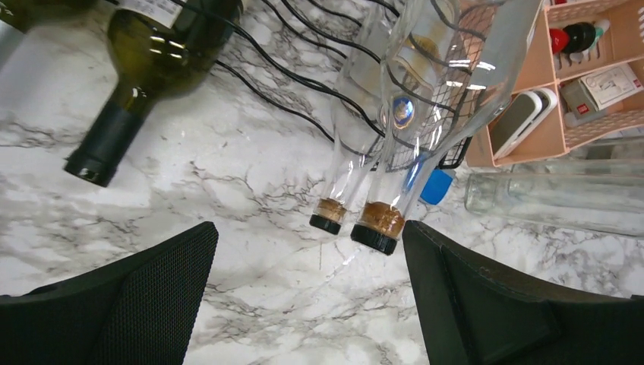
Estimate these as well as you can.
[INFO] fingertips → the green wine bottle @ 166,39: 176 mm
[INFO] the labelled bottle @ 358,140 lateral side vs the fingertips: right
[INFO] the labelled bottle @ 358,140 depth along approach from fingertips: 198 mm
[INFO] the peach organizer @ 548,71 offset from fingertips along pointing direction: 251 mm
[INFO] left/right shift for the peach organizer: right: 261 mm
